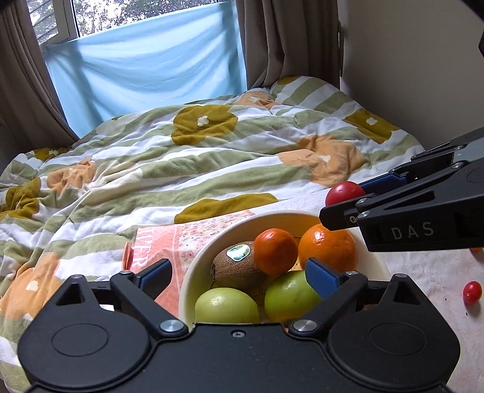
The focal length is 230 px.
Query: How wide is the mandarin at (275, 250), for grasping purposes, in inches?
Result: roughly 1.5 in
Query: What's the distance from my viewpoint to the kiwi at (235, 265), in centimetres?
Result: I'd say 19.5 cm.
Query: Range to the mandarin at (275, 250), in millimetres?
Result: 176 mm.
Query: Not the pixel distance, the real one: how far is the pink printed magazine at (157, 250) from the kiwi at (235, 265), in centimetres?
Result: That's roughly 12.5 cm.
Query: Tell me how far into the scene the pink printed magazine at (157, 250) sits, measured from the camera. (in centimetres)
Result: It's 27.0 cm away.
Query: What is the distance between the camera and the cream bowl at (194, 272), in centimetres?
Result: I'd estimate 20.6 cm.
